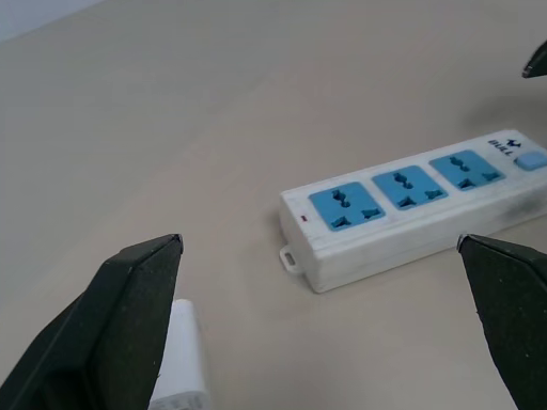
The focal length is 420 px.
Query: From where this photo was taken, how far away is the spot at x=299, y=198? Tell me briefly.
Result: The camera depth at the spot at x=299, y=198 is 0.256 meters.
Query: what depth is the spot at x=279, y=239 at
Use a full sentence.
Result: The z-distance from the camera to the spot at x=279, y=239 is 0.281 meters.
Query: Between the spot at x=532, y=72 and the spot at x=302, y=373, what's closest to the camera? Use a full sentence.
Result: The spot at x=532, y=72 and the spot at x=302, y=373 differ in depth, and the closer of them is the spot at x=302, y=373.
